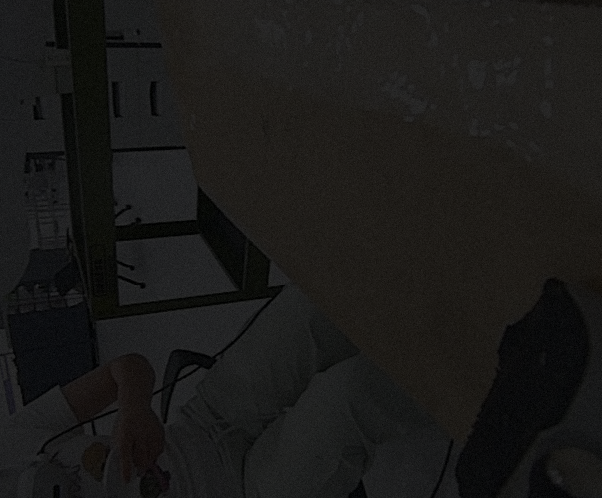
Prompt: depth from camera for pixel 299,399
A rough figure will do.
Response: 857 mm

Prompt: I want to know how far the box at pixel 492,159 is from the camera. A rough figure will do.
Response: 116 mm

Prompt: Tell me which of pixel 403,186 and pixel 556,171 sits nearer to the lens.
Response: pixel 556,171

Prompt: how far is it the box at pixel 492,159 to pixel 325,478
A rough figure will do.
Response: 796 mm

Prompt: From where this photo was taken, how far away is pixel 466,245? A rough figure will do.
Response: 131 mm

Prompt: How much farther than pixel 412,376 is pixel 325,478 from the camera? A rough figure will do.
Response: 653 mm

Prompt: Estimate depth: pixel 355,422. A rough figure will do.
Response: 774 mm

